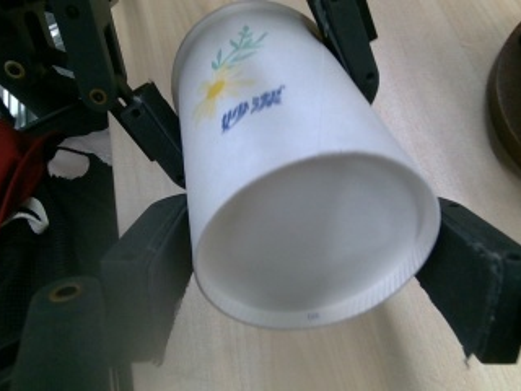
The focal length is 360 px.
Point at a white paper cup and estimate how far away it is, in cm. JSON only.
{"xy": [315, 214], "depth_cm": 6.5}
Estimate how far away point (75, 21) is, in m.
0.09
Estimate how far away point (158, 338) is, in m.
0.07
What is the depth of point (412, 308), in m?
0.14
